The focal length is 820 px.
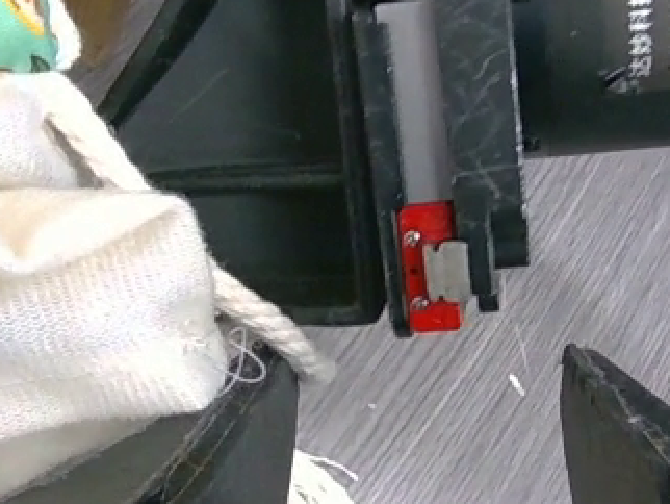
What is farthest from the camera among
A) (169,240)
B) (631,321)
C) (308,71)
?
(631,321)

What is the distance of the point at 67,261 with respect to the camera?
0.351ft

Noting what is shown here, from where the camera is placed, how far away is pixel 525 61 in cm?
11.6

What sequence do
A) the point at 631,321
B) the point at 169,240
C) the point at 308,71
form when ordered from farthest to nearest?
the point at 631,321 > the point at 308,71 > the point at 169,240

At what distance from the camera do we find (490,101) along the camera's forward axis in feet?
0.35

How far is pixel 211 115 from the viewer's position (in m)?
0.14

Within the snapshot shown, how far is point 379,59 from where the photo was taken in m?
0.11

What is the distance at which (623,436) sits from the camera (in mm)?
96

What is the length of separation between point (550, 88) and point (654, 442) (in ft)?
0.18

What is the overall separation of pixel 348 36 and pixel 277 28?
0.02m

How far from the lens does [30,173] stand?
4.66 inches

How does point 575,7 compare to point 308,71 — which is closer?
point 575,7

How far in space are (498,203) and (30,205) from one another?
0.06m

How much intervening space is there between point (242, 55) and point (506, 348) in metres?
0.17

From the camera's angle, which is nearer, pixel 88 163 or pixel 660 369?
pixel 88 163

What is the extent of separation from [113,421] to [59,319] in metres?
0.02

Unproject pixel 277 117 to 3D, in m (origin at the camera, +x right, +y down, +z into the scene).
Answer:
(-0.009, -0.022, 0.137)

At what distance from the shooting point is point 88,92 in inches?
9.37

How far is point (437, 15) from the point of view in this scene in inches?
4.13

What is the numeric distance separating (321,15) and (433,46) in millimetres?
28

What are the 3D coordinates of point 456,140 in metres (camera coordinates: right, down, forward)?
(0.016, -0.015, 0.108)

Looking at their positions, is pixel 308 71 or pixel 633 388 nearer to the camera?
pixel 633 388

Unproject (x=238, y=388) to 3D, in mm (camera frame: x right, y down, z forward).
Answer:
(-13, 19, 119)
